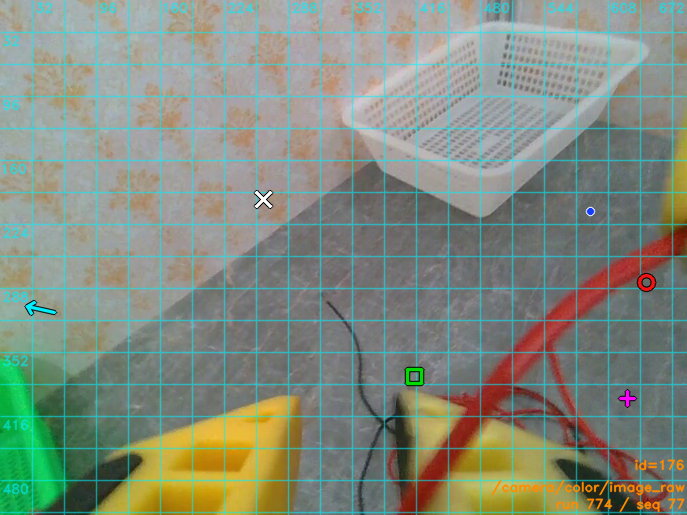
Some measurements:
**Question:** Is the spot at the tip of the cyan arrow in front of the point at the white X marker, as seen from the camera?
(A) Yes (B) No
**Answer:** A

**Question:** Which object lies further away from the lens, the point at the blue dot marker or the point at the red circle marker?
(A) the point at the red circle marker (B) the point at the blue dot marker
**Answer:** B

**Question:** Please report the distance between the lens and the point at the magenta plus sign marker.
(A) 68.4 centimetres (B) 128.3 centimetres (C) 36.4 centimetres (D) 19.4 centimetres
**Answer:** C

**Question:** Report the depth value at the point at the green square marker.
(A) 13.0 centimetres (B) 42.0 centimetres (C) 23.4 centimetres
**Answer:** B

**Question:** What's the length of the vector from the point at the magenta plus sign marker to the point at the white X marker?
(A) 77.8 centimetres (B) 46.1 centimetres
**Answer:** B

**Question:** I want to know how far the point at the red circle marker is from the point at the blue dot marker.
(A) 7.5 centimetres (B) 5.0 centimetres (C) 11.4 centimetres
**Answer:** C

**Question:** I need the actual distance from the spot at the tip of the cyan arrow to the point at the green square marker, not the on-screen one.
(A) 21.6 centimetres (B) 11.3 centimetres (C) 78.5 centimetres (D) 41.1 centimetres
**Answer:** D

